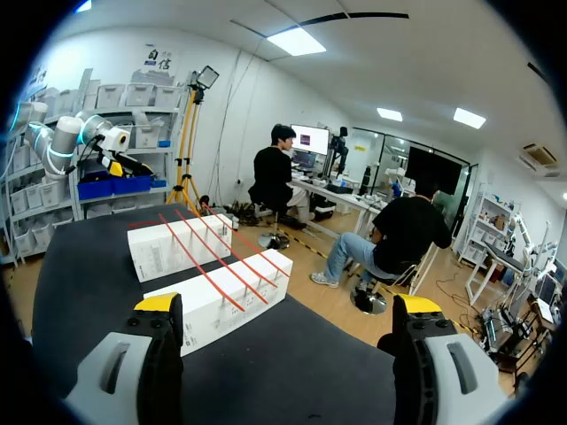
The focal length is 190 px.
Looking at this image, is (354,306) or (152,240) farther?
(354,306)

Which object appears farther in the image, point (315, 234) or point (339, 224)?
point (339, 224)

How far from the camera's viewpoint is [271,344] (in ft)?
0.924

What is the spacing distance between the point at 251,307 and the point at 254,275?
6.8cm

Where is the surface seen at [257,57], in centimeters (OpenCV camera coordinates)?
(-51.5, -265.4, 223.3)

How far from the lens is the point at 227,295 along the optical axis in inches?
9.61

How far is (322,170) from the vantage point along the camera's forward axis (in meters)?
3.222

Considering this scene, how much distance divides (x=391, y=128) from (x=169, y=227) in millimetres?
5987

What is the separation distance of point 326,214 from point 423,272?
1.998 m

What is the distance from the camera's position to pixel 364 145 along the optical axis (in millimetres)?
5120

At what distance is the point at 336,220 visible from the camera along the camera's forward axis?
11.372ft

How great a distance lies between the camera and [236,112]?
2470mm

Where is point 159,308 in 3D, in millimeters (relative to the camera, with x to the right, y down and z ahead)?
(-60, 43, 64)

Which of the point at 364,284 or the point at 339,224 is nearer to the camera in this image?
the point at 364,284

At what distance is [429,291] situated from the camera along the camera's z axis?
1666 millimetres

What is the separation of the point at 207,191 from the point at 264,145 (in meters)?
1.310

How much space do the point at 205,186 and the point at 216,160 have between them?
416 millimetres

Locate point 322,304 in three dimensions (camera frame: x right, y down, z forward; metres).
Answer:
(0.280, 0.728, 1.416)

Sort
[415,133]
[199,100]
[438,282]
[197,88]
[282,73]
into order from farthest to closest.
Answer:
[415,133]
[282,73]
[438,282]
[199,100]
[197,88]

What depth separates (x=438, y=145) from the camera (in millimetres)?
3762

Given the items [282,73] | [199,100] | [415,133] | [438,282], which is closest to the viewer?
[199,100]

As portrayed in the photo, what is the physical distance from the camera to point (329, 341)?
0.304 m

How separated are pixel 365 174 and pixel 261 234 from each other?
138.71 inches
